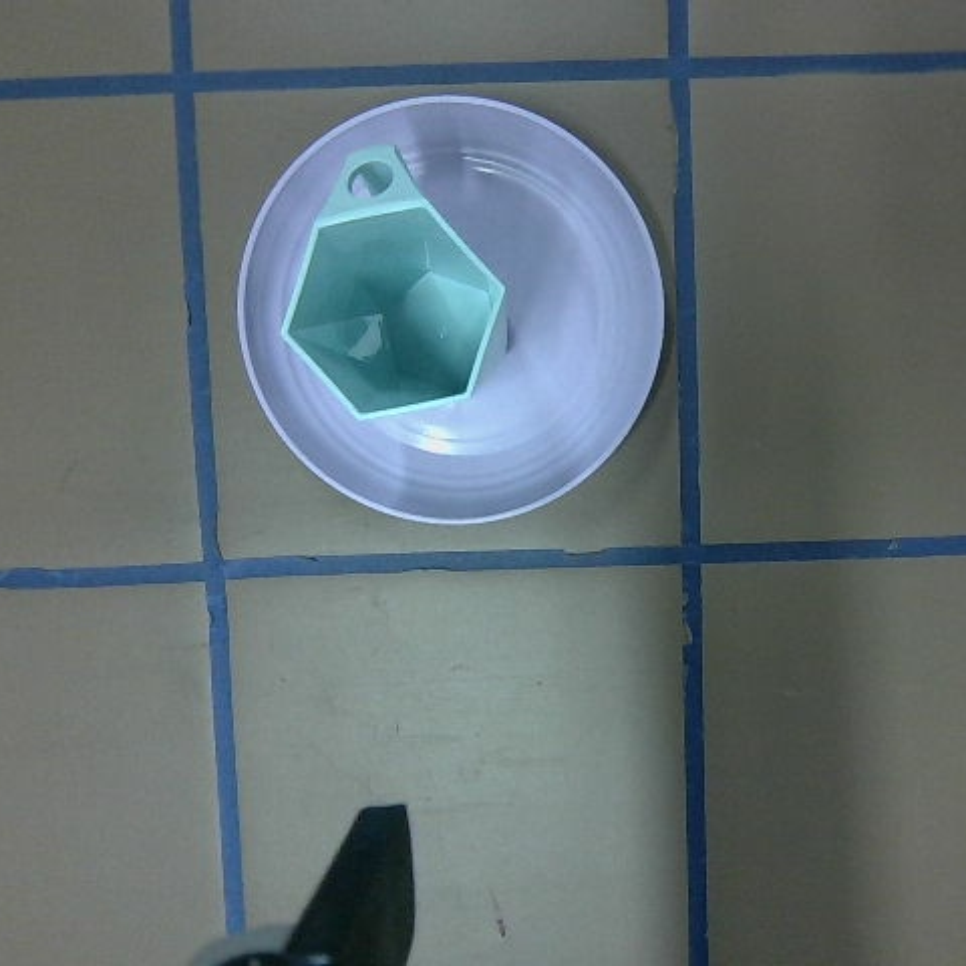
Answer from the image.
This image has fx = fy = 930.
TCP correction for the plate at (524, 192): Left: 60 mm and up: 166 mm.
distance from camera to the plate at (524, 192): 452 mm.
